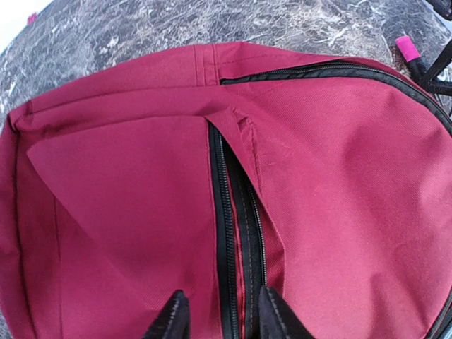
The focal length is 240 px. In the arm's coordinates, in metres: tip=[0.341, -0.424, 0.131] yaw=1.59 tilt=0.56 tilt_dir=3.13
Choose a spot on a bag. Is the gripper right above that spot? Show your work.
Bag: at (212, 172)
Where the gripper would land: (223, 266)
Offset right in the image ≈ -0.006 m
Offset up in the image ≈ 0.061 m
Image right, in the arm's axes = (cos(yaw), sin(yaw)) = (cos(1.59), sin(1.59)) = (-0.019, 1.000)
Image up, in the arm's axes = (-sin(yaw), cos(yaw)) = (-1.000, -0.019)
Move = offset right × image right + offset up × image up = -0.006 × (-0.019, 1.000) + 0.061 × (-1.000, -0.019) = (-0.061, -0.007) m
Target = tip + move = (0.341, -0.424) + (-0.061, -0.007) = (0.280, -0.431) m
Distance to move = √((-0.061)² + (-0.007)²) = 0.061 m
Lined up (within 0.02 m)? 0.061 ≥ 0.02, so no
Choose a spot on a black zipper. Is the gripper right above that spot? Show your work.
Black zipper: at (335, 68)
Where the gripper would land: (223, 266)
Offset right in the image ≈ 0.085 m
Offset up in the image ≈ 0.135 m
Image right, in the arm's axes = (cos(yaw), sin(yaw)) = (cos(1.59), sin(1.59)) = (-0.019, 1.000)
Image up, in the arm's axes = (-sin(yaw), cos(yaw)) = (-1.000, -0.019)
Move = offset right × image right + offset up × image up = 0.085 × (-0.019, 1.000) + 0.135 × (-1.000, -0.019) = (-0.137, 0.082) m
Target = tip + move = (0.341, -0.424) + (-0.137, 0.082) = (0.204, -0.342) m
Distance to move = √((-0.137)² + 0.082²) = 0.160 m
Lined up (within 0.02 m)? 0.160 ≥ 0.02, so no
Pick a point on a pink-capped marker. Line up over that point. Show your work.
Pink-capped marker: at (405, 45)
Where the gripper would land: (223, 266)
Offset right in the image ≈ 0.234 m
Offset up in the image ≈ 0.223 m
Image right, in the arm's axes = (cos(yaw), sin(yaw)) = (cos(1.59), sin(1.59)) = (-0.019, 1.000)
Image up, in the arm's axes = (-sin(yaw), cos(yaw)) = (-1.000, -0.019)
Move = offset right × image right + offset up × image up = 0.234 × (-0.019, 1.000) + 0.223 × (-1.000, -0.019) = (-0.227, 0.230) m
Target = tip + move = (0.341, -0.424) + (-0.227, 0.230) = (0.114, -0.194) m
Distance to move = √((-0.227)² + 0.230²) = 0.323 m
Lined up to begin with (within 0.02 m)? 0.323 ≥ 0.02, so no
